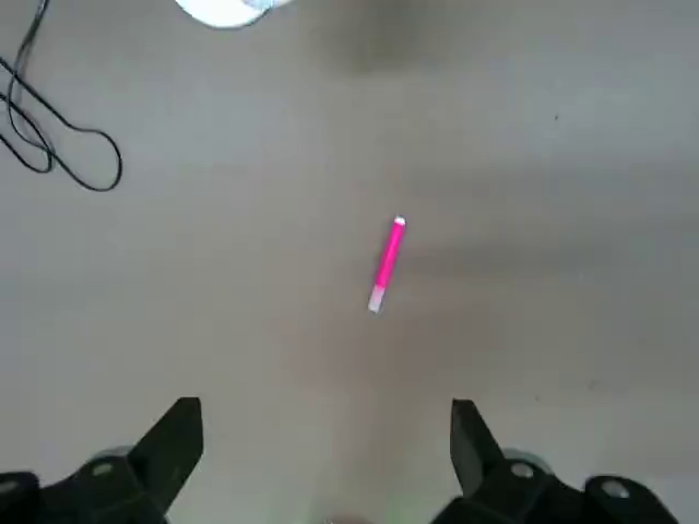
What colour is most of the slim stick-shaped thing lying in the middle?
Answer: Bright pink
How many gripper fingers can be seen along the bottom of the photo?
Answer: Two fingers
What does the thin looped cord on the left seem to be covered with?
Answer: It seems to be covered in plastic or rubber.
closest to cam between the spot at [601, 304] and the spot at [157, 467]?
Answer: the spot at [157, 467]
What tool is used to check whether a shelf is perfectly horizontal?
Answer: A spirit level
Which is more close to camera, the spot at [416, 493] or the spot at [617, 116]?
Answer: the spot at [617, 116]
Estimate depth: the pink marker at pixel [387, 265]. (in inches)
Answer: ~22.5 inches
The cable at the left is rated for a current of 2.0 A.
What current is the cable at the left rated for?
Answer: The cable is rated for 2.0 A.
